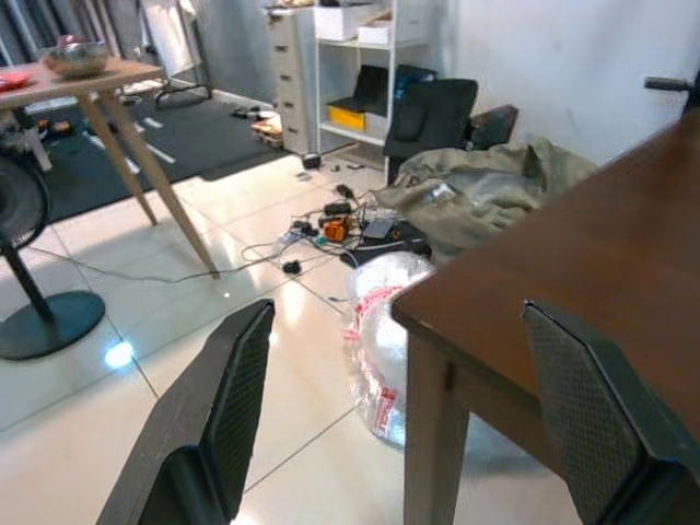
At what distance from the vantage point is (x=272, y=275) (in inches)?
61.58

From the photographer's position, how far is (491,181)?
3.767 ft

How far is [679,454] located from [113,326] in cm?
157.8

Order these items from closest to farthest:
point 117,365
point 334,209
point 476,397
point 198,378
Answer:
1. point 198,378
2. point 476,397
3. point 117,365
4. point 334,209

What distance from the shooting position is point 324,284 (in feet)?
4.904

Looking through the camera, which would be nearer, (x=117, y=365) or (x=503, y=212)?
(x=503, y=212)

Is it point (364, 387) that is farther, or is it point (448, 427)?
point (364, 387)

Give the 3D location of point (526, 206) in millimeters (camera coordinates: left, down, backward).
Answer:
(-392, -111, -980)

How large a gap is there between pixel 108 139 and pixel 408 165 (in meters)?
1.139

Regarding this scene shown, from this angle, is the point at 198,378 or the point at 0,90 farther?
the point at 0,90

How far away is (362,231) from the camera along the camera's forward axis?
5.743 ft

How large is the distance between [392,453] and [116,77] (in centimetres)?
110.9

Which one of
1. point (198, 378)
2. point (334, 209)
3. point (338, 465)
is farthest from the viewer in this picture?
point (334, 209)

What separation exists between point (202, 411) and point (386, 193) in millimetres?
1100

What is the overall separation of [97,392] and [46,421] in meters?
0.126

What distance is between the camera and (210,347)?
0.290 feet

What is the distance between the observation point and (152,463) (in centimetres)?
6.5

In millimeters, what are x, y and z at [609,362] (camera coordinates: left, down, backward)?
(-48, 20, -81)

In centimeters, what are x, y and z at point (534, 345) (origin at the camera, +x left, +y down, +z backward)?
(-4.5, 2.2, -10.7)

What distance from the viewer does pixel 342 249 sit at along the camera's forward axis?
5.431ft

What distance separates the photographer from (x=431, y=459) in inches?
15.44

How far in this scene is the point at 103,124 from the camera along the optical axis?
1.567 meters

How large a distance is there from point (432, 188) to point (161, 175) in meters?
0.843
